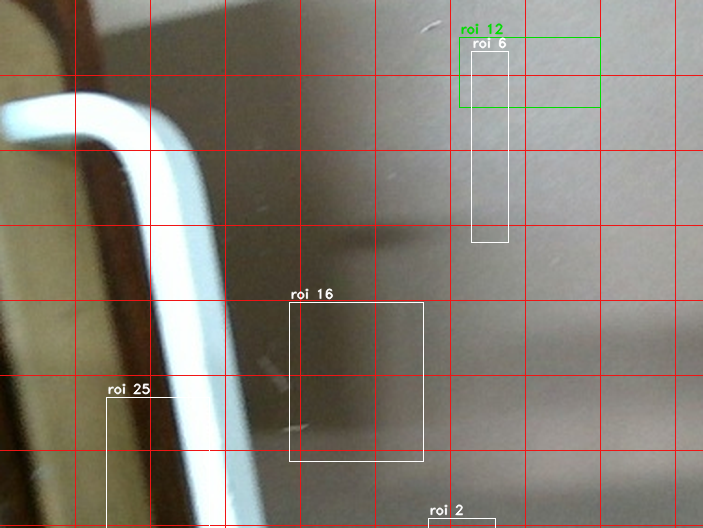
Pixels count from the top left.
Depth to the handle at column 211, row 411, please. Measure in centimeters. 13.8 cm.
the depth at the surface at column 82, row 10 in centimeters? 18.4 cm.
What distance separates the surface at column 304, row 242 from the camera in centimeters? 29.6 cm.
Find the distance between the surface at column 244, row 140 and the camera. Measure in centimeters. 29.9 cm.
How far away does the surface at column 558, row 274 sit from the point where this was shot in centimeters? 26.3 cm.
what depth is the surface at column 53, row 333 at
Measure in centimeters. 15.8 cm.
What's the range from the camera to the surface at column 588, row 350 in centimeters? 26.2 cm.
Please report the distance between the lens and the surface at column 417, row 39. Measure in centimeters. 27.1 cm.
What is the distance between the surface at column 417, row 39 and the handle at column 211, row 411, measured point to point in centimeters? 18.0 cm.
